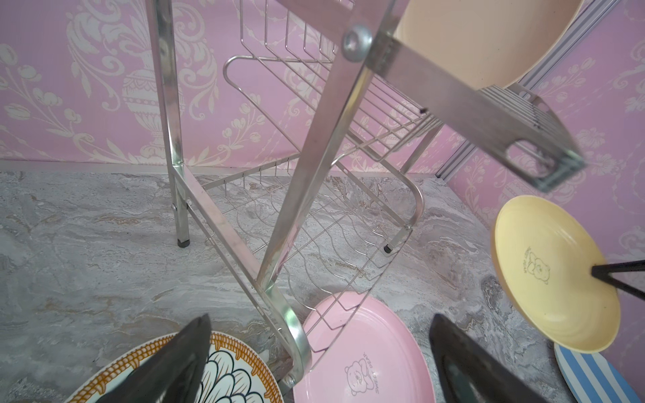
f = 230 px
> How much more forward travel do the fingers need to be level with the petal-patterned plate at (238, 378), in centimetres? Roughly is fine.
About 8 cm.
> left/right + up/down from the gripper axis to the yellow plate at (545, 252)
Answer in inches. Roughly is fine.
Right 14 in; down 5 in.
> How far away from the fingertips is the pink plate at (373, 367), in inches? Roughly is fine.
About 12 in.
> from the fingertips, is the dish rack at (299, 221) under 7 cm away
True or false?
True.
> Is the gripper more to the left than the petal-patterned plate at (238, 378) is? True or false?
False.
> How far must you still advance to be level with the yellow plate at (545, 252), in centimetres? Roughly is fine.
About 21 cm.
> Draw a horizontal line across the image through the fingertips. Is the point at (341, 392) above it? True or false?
False.
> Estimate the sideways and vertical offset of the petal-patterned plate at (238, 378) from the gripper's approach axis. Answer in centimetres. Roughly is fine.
Left 9 cm; down 19 cm.
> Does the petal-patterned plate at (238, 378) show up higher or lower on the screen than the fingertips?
Lower.
